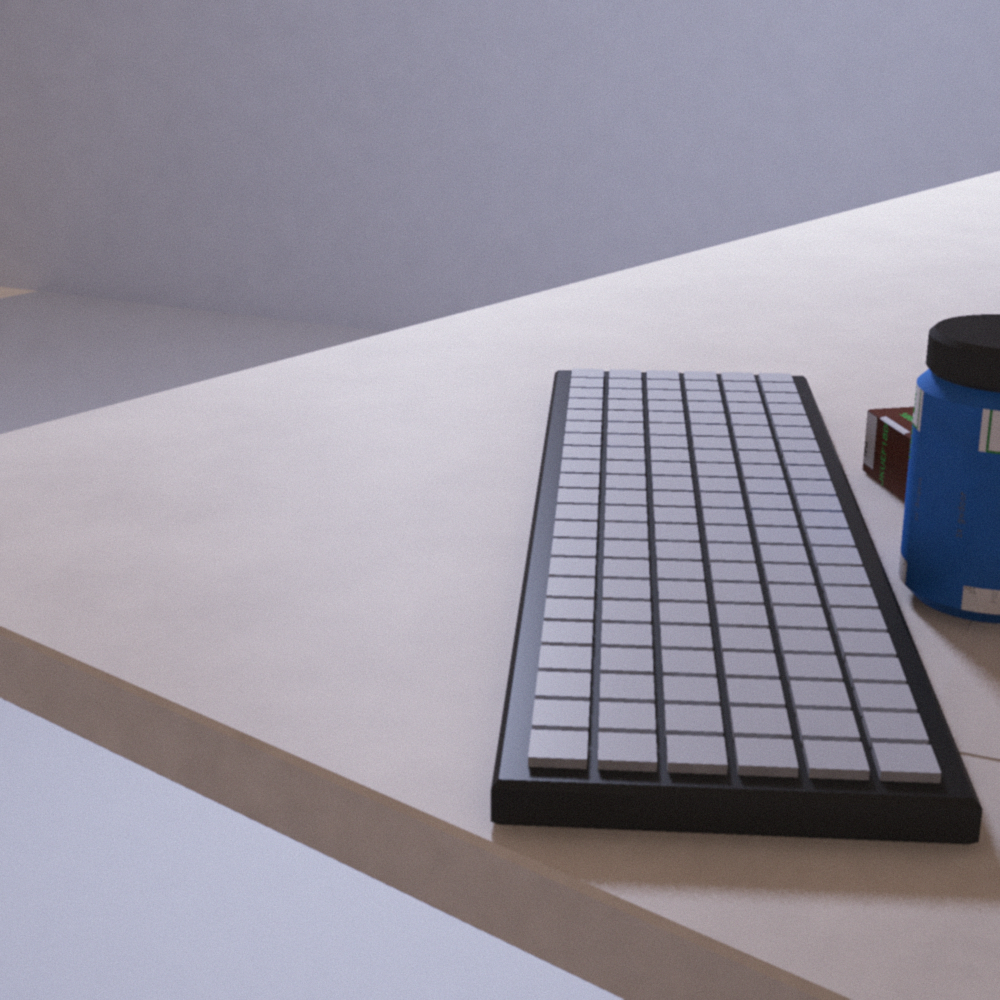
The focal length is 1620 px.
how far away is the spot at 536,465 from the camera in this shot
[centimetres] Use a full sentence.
The spot at 536,465 sits 73.5 centimetres from the camera.
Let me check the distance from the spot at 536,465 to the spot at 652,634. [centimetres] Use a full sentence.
Between the spot at 536,465 and the spot at 652,634, the distance is 22.0 centimetres.
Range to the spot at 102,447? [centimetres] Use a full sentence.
The spot at 102,447 is at a depth of 75.7 centimetres.
